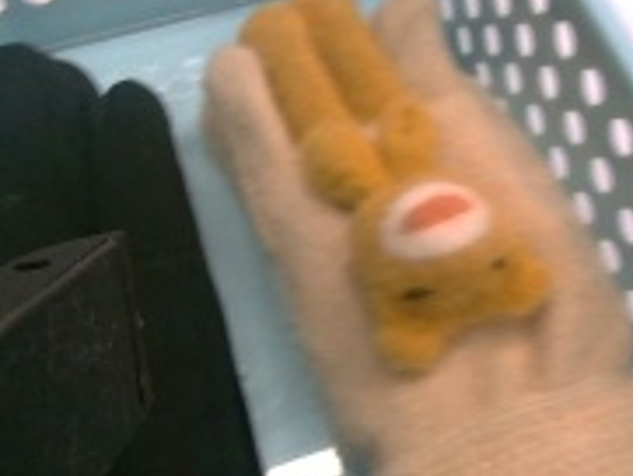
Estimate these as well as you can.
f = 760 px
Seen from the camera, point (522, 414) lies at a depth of 0.159 m.
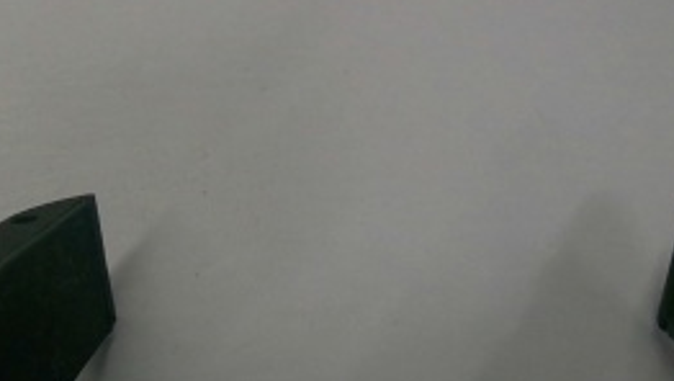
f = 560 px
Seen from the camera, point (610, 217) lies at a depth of 0.106 m.
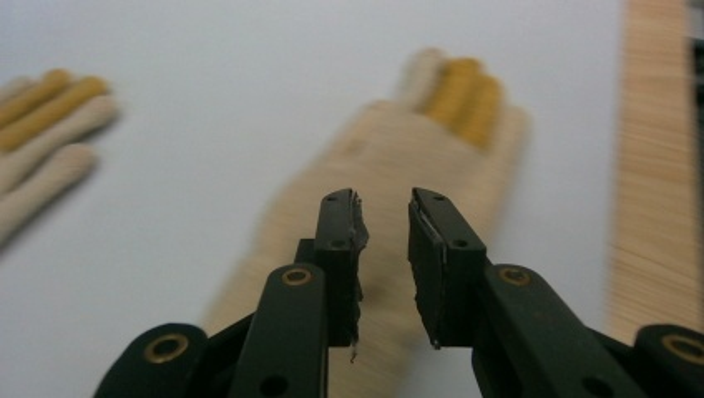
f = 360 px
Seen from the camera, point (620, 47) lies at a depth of 0.244 m.
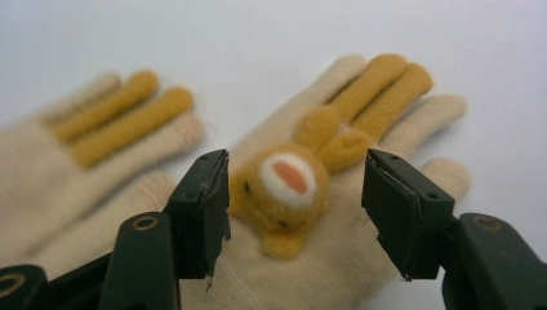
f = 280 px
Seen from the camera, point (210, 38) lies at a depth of 0.199 m.
